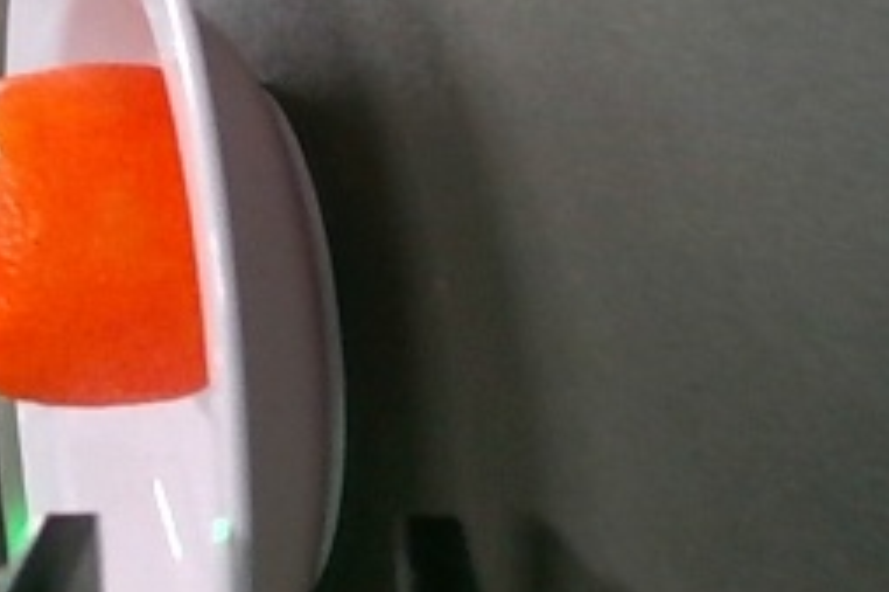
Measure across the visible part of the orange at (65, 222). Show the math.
Physical size ≈ 6.1 cm
Opposite edges: (49, 72), (86, 403)
Size in the image = √((86 - 49)² + (403 - 72)²) = 333 px
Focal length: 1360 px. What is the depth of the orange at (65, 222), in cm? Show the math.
Distance = focal length · physical size / size in the image = 1360 · 6.1 / 333 = 24.9 cm
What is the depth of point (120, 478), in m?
0.31
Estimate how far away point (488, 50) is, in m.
0.17
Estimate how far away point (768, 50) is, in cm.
12.0
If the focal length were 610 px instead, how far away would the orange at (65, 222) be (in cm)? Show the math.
Distance = focal length · physical size / size in the image = 610 · 6.1 / 333 = 11.2 cm
